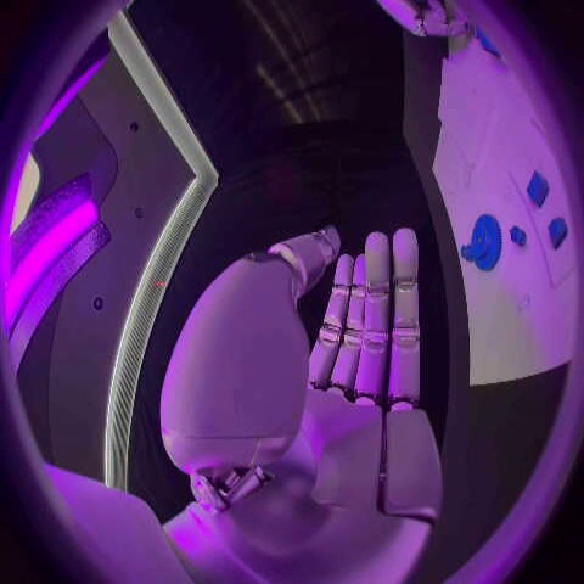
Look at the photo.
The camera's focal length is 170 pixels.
- For the log: distance between pixel 183,142 and pixel 177,232 (m)? Leave out the unit.
= 0.81
- Along the viewing direction, how far away is pixel 163,184 (m)? Leave out the unit.
= 1.20
- i need the depth for pixel 197,163
Give it in m. Leave out the unit.
= 1.49
- So how far is pixel 197,163 from pixel 153,201 (m)? Leave out the unit.
= 0.66
- Depth difference? pixel 185,151 vs. pixel 153,201. Give it in m. Leave out the unit.
= 0.19
